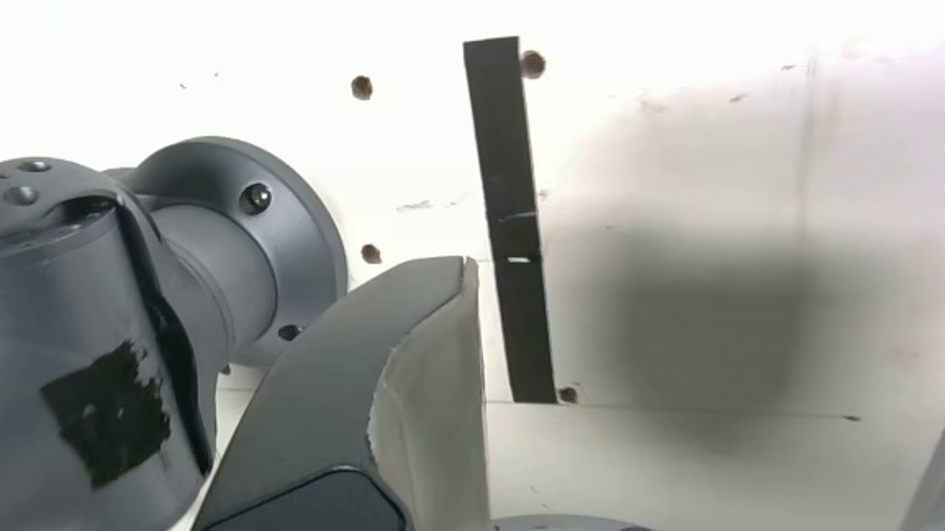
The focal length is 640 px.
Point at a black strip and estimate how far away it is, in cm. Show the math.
Location: (513, 226)
Edge pixels: (490, 40), (535, 403)
Size in pixels = √((535 − 490)² + (403 − 40)²) = 366 px
Real size ≈ 14.9 cm
Depth = focal length × real size / size in pixels = 640 × 14.9 / 366 = 26.1 cm
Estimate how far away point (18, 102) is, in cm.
27.8
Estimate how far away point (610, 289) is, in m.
0.249
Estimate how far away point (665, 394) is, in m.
0.265
